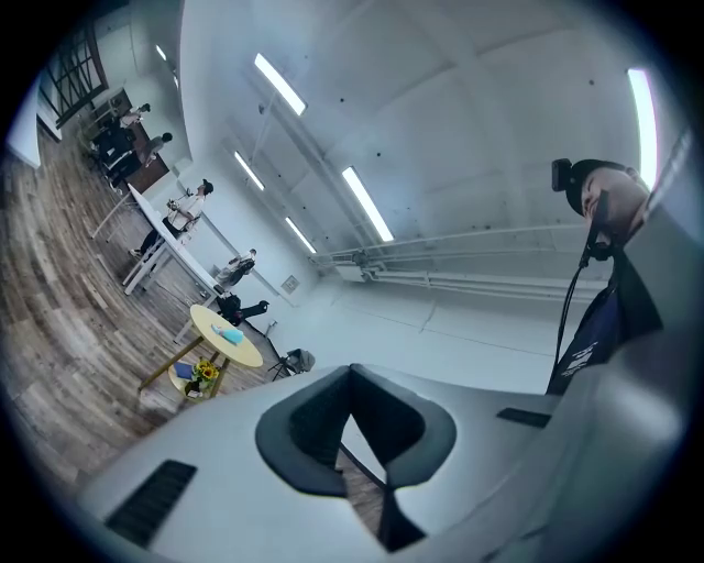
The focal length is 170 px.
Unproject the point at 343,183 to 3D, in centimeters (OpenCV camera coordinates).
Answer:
(-18.4, -221.4, 348.7)

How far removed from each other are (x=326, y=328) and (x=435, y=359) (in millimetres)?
2965

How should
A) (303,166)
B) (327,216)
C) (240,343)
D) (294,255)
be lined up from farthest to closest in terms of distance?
(294,255) → (327,216) → (303,166) → (240,343)

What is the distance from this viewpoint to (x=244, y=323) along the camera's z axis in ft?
17.222

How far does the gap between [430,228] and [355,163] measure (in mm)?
2083

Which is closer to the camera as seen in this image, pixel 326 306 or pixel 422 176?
pixel 422 176

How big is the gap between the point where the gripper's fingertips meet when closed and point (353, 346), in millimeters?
3678

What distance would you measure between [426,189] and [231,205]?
5952 millimetres

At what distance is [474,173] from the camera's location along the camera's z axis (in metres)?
2.032

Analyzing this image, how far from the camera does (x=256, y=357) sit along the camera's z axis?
3.730ft

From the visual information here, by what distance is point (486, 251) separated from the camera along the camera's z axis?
2522mm

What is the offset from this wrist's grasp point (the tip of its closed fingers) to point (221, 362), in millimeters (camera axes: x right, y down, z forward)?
(-1971, 1199, 1867)

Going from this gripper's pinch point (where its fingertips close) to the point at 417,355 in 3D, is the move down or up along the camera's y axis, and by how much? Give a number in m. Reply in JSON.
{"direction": "down", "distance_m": 1.242}

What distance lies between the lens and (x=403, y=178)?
110.37 inches

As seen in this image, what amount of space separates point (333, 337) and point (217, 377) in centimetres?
323.4

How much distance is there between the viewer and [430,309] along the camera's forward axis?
3066 mm

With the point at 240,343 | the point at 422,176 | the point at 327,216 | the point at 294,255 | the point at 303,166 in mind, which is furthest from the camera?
the point at 294,255

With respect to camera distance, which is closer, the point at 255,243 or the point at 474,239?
the point at 474,239

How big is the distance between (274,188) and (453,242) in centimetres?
513.9

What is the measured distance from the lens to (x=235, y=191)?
474.9 cm

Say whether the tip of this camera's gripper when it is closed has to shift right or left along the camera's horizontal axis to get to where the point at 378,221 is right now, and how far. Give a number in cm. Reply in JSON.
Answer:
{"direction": "right", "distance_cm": 44.2}

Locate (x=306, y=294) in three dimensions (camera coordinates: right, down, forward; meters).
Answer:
(-1.915, 0.614, 6.842)

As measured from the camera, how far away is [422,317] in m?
3.052

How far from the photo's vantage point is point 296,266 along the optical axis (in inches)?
257.51

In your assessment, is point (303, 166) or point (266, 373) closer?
point (266, 373)

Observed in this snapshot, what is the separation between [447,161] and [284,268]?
19.796 ft

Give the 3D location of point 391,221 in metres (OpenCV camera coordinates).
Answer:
(0.916, -1.360, 3.709)
